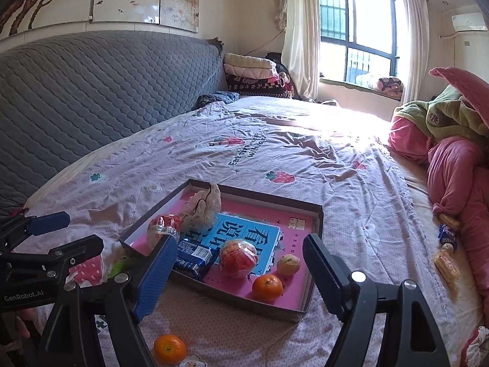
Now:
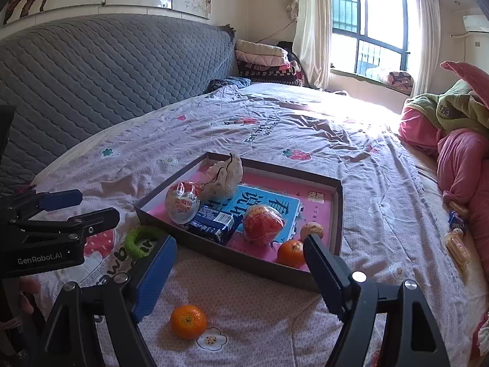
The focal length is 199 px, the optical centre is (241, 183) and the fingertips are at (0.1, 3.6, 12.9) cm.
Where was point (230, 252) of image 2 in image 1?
[206, 287]
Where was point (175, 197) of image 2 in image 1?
[155, 231]
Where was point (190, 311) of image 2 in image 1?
[170, 341]
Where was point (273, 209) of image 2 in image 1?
[248, 244]
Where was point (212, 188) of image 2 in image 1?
[191, 220]
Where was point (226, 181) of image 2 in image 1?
[205, 213]
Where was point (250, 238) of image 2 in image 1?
[226, 273]
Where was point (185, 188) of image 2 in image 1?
[165, 221]
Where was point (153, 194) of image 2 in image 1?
[136, 226]
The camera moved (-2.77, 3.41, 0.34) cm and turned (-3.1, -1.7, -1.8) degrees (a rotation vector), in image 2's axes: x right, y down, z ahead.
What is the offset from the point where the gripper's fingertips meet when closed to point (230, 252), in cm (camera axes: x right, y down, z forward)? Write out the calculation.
Same point in image 1: (206, 287)
Lens distortion: too large to triangulate
Depth by eye ≈ 22.3 cm
Right of the camera ≈ -1.3 cm
Down from the camera ≈ 8.0 cm
From the fingertips = (right, down, depth) - fingertips = (-1.3, 8.0, 22.3) - (0.1, 3.6, 12.9) = (-1.4, 4.4, 9.4) cm
Between the fingers? no
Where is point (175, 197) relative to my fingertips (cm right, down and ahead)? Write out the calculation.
Same point in image 1: (155, 231)
Lens distortion: too large to triangulate
Depth by eye ≈ 27.8 cm
Right of the camera ≈ -9.5 cm
Down from the camera ≈ 1.9 cm
From the fingertips = (right, down, depth) - fingertips = (-9.5, 1.9, 27.8) - (0.1, 3.6, 12.9) = (-9.6, -1.7, 14.9) cm
Between the fingers? no
